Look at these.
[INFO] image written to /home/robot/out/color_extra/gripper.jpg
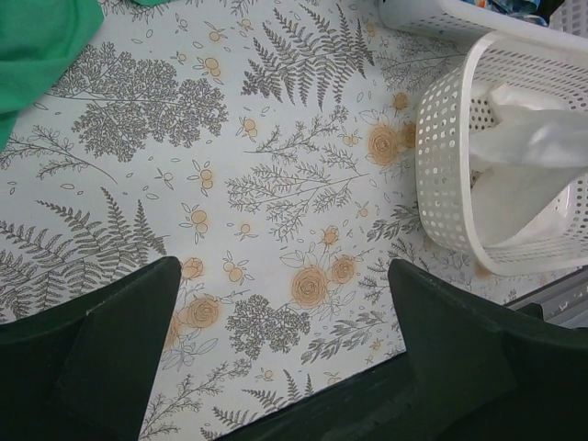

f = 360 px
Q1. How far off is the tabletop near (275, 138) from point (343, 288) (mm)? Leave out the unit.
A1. 165

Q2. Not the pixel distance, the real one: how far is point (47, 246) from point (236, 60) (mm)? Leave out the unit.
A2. 215

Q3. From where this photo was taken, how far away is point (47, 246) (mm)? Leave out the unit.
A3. 260

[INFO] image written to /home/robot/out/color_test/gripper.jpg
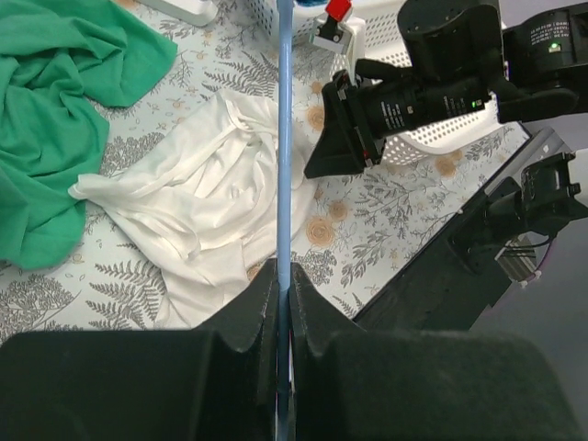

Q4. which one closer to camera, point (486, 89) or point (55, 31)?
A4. point (486, 89)

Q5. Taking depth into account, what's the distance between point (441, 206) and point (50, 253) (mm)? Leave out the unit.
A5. 508

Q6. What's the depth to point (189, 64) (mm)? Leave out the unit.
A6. 481

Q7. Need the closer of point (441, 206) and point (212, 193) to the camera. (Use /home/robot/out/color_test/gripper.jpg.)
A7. point (212, 193)

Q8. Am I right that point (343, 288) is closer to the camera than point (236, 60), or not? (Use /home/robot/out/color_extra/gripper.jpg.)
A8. No

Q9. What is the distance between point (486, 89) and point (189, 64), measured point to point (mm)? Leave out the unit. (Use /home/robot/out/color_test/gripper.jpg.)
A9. 362

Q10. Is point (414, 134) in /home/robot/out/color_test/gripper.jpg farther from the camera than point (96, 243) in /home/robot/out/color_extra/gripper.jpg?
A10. Yes

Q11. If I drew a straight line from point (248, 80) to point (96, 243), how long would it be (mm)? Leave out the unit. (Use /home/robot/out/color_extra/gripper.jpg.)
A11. 188

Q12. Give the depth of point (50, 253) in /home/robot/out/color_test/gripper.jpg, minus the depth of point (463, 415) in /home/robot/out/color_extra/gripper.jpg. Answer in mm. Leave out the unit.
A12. 251

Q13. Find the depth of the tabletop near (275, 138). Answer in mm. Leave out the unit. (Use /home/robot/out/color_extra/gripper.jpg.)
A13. 336

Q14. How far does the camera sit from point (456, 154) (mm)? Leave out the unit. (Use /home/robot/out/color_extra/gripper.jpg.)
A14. 327

